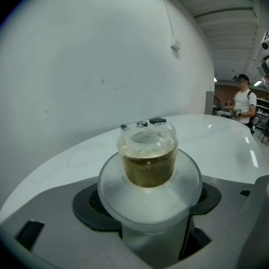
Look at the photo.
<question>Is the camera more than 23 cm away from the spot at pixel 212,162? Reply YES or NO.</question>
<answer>NO</answer>
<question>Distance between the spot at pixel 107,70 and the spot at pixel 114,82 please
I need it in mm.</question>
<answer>60 mm</answer>
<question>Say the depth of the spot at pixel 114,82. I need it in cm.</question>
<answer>31.2 cm</answer>
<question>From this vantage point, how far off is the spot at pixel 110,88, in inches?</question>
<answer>12.3 in</answer>
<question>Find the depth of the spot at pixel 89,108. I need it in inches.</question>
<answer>11.7 in</answer>
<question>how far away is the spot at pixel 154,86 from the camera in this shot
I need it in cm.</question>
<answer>41.4 cm</answer>
